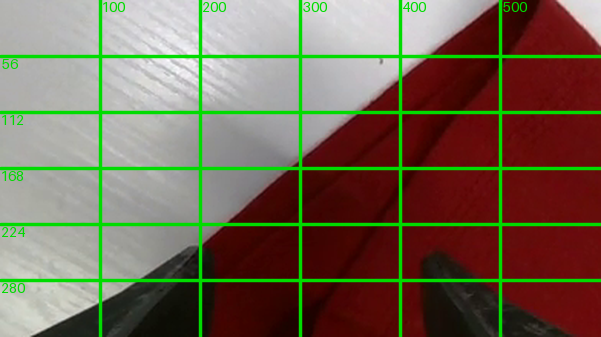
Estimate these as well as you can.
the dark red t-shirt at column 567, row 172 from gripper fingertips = 85 mm.
